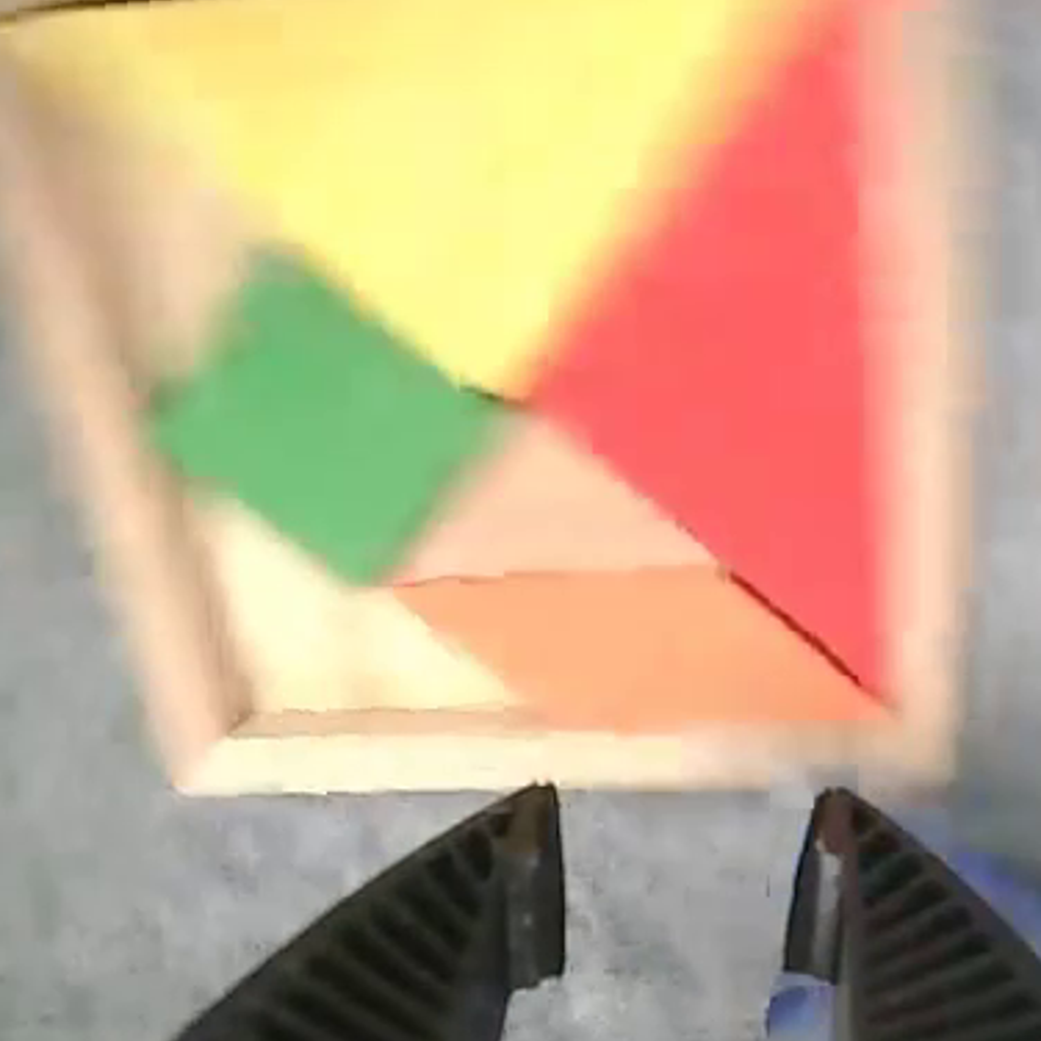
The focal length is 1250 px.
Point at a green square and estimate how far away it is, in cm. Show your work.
Pixel: (314, 416)
Opposite edges: (216, 351), (436, 505)
Apparent size = √((436 − 216)² + (505 − 351)²) = 269 px
Real size ≈ 3.5 cm
Distance = focal length × real size ÷ apparent size = 1250 × 3.5 ÷ 269 = 16.3 cm
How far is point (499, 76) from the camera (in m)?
0.150
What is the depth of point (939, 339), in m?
0.166
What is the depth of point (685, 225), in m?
0.158
